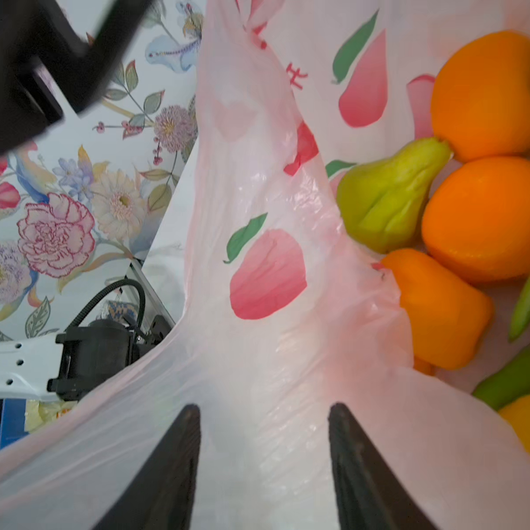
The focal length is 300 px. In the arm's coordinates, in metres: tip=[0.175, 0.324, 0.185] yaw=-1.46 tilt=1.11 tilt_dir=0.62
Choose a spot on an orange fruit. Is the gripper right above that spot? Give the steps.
Orange fruit: at (497, 102)
Going straight down, the gripper lands at: (396, 408)
Error right in the image ~ 0.089 m
Error up in the image ~ 0.152 m
Image right, in the arm's axes = (cos(yaw), sin(yaw)) = (cos(-1.46), sin(-1.46)) = (0.111, -0.994)
Image up, in the arm's axes = (-sin(yaw), cos(yaw)) = (0.994, 0.111)
Move = error right * image right + error up * image up = 0.089 * (0.111, -0.994) + 0.152 * (0.994, 0.111) = (0.161, -0.072) m
New position = tip + move = (0.175, 0.324) + (0.161, -0.072) = (0.336, 0.252) m
Length of the move = sqrt(0.161**2 + (-0.072)**2) = 0.176 m
Lined up (within 0.02 m)? 0.176 >= 0.02, so no
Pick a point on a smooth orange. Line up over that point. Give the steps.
Smooth orange: at (449, 310)
Going straight down, the gripper lands at: (396, 408)
Error right in the image ~ 0.037 m
Error up in the image ~ 0.046 m
Image right, in the arm's axes = (cos(yaw), sin(yaw)) = (cos(-1.46), sin(-1.46)) = (0.111, -0.994)
Image up, in the arm's axes = (-sin(yaw), cos(yaw)) = (0.994, 0.111)
Move = error right * image right + error up * image up = 0.037 * (0.111, -0.994) + 0.046 * (0.994, 0.111) = (0.050, -0.032) m
New position = tip + move = (0.175, 0.324) + (0.050, -0.032) = (0.225, 0.292) m
Length of the move = sqrt(0.050**2 + (-0.032)**2) = 0.059 m
Lined up before moving (within 0.02 m)? 0.059 >= 0.02, so no
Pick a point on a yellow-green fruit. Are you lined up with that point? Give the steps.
Yellow-green fruit: at (382, 192)
Going straight down, the gripper lands at: (396, 408)
Error right in the image ~ 0.017 m (measured parallel to the ground, though from here the point appears left of the landing spot)
Error up in the image ~ 0.127 m
Image right, in the arm's axes = (cos(yaw), sin(yaw)) = (cos(-1.46), sin(-1.46)) = (0.111, -0.994)
Image up, in the arm's axes = (-sin(yaw), cos(yaw)) = (0.994, 0.111)
Move = error right * image right + error up * image up = 0.017 * (0.111, -0.994) + 0.127 * (0.994, 0.111) = (0.128, -0.003) m
New position = tip + move = (0.175, 0.324) + (0.128, -0.003) = (0.303, 0.321) m
Length of the move = sqrt(0.128**2 + (-0.003)**2) = 0.128 m
Lined up (within 0.02 m)? 0.128 >= 0.02, so no
